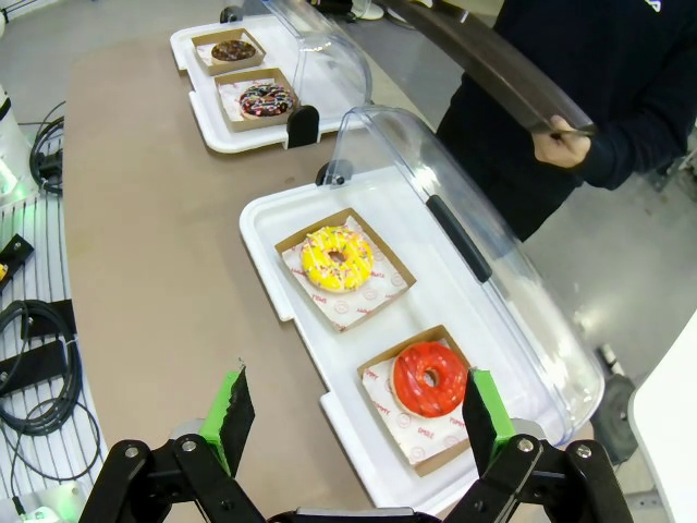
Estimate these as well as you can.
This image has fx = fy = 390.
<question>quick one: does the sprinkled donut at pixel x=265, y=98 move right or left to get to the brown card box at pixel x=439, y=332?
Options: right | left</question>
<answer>right</answer>
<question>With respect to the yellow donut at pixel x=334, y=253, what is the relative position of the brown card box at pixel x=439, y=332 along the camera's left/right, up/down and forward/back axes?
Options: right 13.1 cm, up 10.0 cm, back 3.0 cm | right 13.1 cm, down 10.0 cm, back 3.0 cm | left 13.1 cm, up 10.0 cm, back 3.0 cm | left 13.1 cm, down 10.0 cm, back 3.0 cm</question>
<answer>right 13.1 cm, down 10.0 cm, back 3.0 cm</answer>
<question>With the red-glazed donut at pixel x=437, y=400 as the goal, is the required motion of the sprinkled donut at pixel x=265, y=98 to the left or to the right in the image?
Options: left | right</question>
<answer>right</answer>
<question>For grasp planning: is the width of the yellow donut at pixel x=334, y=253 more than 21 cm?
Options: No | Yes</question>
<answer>No</answer>
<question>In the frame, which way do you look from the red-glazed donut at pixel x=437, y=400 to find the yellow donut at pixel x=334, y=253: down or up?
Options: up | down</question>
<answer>up</answer>
